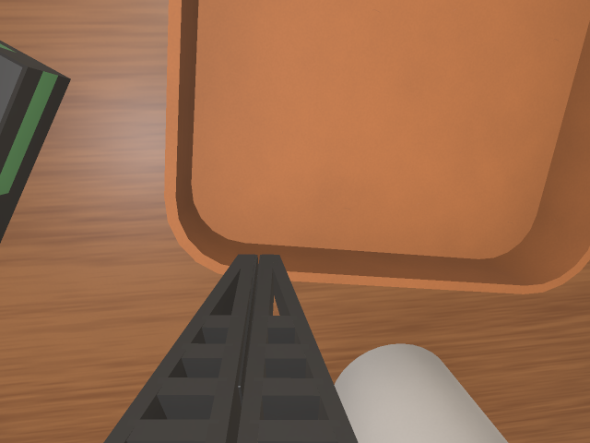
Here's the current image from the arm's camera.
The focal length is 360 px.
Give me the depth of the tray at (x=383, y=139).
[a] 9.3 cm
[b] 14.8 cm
[b] 14.8 cm
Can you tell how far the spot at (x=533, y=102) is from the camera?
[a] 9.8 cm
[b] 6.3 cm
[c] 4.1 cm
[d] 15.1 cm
[d] 15.1 cm
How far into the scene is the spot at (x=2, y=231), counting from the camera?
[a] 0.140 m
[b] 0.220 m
[a] 0.140 m
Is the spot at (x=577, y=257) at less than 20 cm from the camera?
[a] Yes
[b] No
[a] Yes
